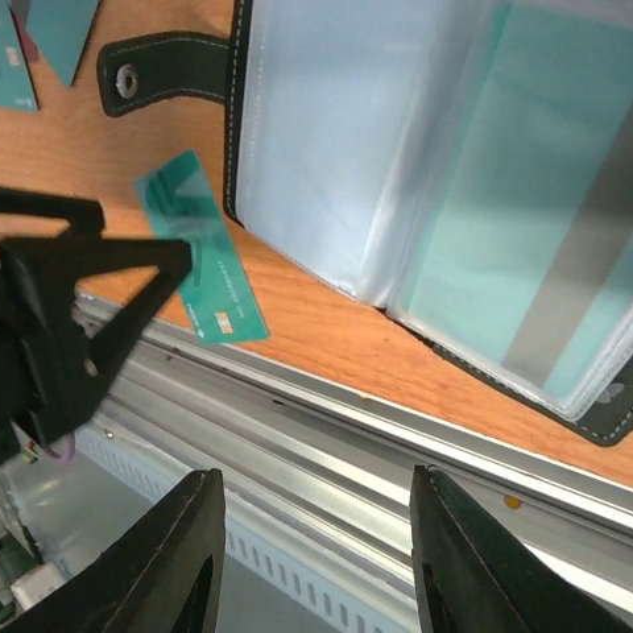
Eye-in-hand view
Question: If the snap near [128, 82] were moved slightly rightward in the frame, would it get farther from the aluminium rail near [331, 447] in the image?
Answer: no

Question: Suppose the snap near [128, 82] and the aluminium rail near [331, 447] switched positions. On which side of the aluminium rail near [331, 447] would the snap near [128, 82] then be, left or right?
Answer: right

Question: Adding atmospheric haze in post, where far objects fade toward gray, which of the snap near [128, 82] or the aluminium rail near [331, 447] would fade more toward gray?
Answer: the aluminium rail

Question: Suppose the image is a map with north at the bottom. Is the aluminium rail near [331, 447] north of the snap near [128, 82]?
Answer: yes

